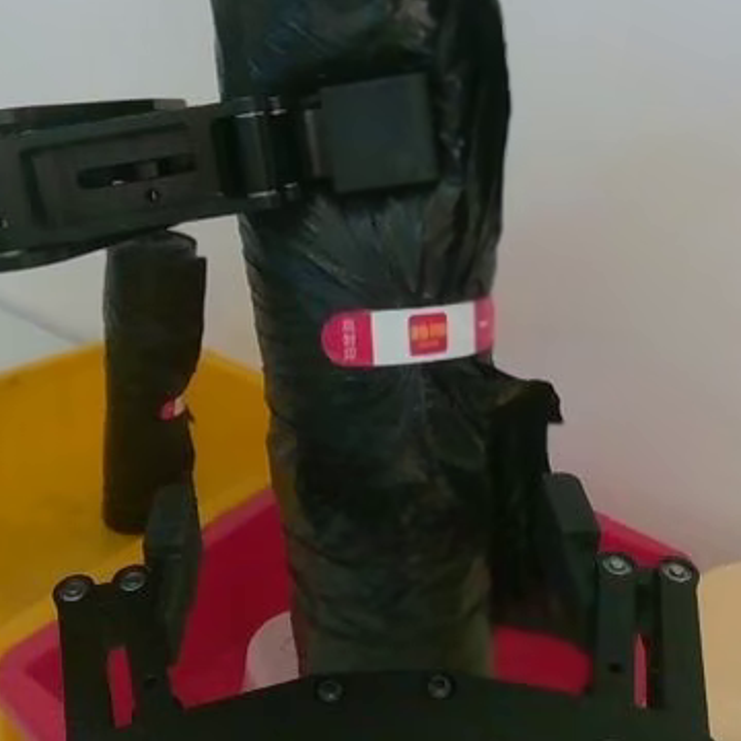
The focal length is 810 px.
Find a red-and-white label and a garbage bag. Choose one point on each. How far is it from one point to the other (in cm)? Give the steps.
Red-and-white label: pixel (359, 340), depth ≈ 14.7 cm
Garbage bag: pixel (377, 449), depth ≈ 15.4 cm
Gap in the image plane ≈ 2.1 cm
Depth gap = 15.4 − 14.7 = 0.7 cm
Total distance = √(gap in the image plane² + depth gap²) = √(2.1² + 0.7²) = 2.2 cm
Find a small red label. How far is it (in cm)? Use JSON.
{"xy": [427, 330], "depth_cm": 14.7}
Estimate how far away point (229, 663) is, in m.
0.353
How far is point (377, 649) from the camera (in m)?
0.166
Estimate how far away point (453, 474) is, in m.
0.156
